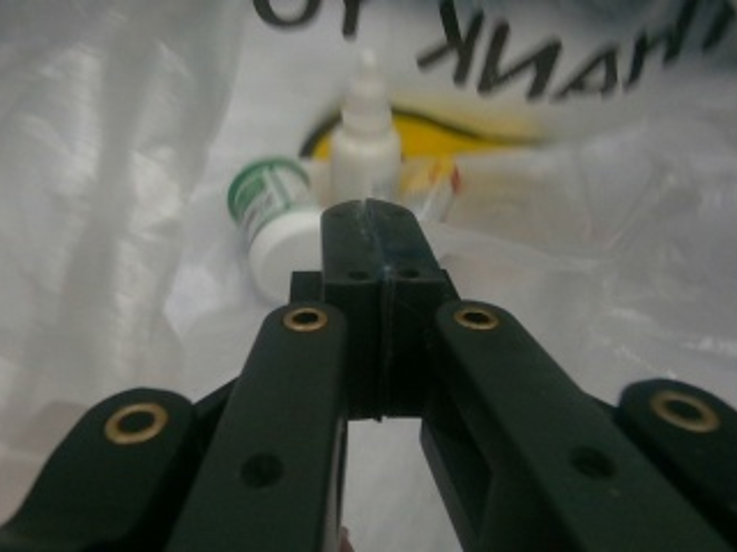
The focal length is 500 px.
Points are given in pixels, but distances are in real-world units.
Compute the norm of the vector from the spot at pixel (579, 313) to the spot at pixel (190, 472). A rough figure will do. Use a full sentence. A string stretched from the spot at pixel (579, 313) to the spot at pixel (190, 472) would measure 187mm.
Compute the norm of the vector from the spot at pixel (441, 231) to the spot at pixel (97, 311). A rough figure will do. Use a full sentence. A string stretched from the spot at pixel (441, 231) to the spot at pixel (97, 311) would measure 157mm.
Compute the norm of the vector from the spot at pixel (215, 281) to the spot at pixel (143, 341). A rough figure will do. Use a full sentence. A string stretched from the spot at pixel (215, 281) to the spot at pixel (143, 341) would measure 40mm.
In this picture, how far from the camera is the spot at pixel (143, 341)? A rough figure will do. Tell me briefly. The spot at pixel (143, 341) is at a depth of 189mm.
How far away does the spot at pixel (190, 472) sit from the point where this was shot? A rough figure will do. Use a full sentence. In camera coordinates, the spot at pixel (190, 472) has a depth of 60mm.
